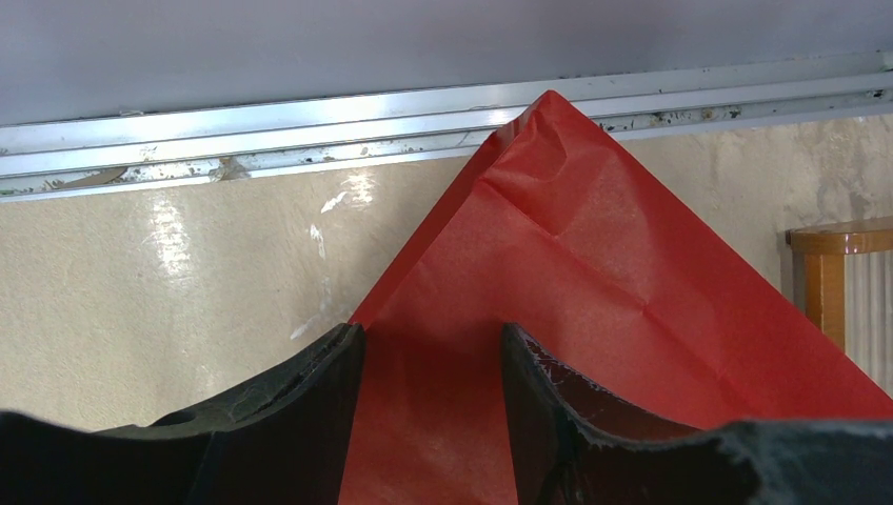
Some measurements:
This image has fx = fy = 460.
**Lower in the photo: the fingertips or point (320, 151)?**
The fingertips

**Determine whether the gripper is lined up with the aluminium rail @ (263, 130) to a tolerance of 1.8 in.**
No

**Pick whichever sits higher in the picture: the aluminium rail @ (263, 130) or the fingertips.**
The aluminium rail @ (263, 130)

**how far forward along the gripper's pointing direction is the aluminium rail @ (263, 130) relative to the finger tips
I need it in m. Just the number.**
0.127

